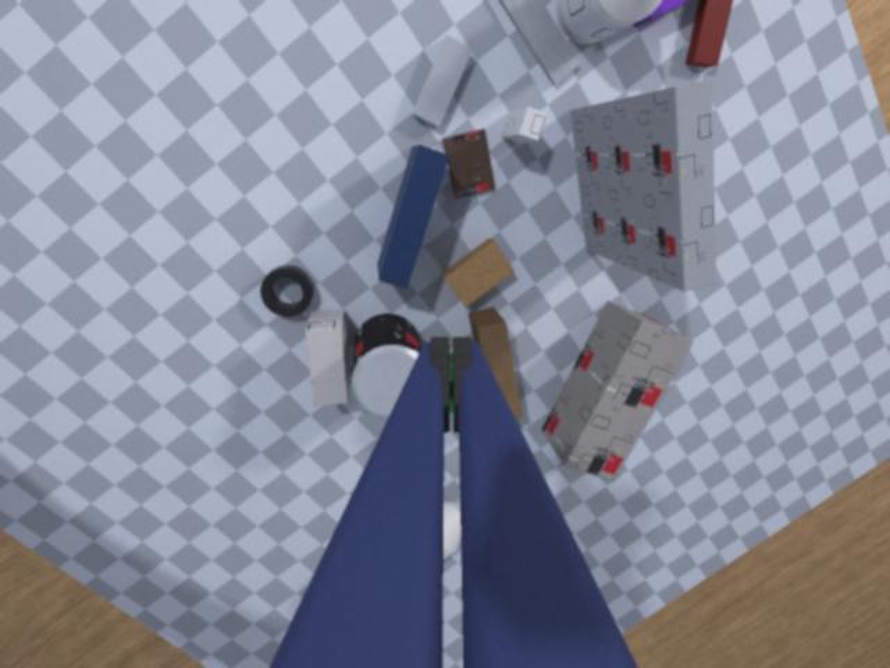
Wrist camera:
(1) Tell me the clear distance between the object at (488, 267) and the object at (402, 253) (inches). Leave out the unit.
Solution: 1.7
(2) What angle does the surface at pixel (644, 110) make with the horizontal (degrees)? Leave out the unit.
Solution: 90
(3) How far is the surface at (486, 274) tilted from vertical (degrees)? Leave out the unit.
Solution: 90
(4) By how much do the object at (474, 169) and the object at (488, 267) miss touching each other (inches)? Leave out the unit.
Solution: 1.9
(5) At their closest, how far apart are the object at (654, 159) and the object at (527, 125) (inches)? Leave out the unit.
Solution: 1.8
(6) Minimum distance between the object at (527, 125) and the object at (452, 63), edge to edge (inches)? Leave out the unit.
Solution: 2.4
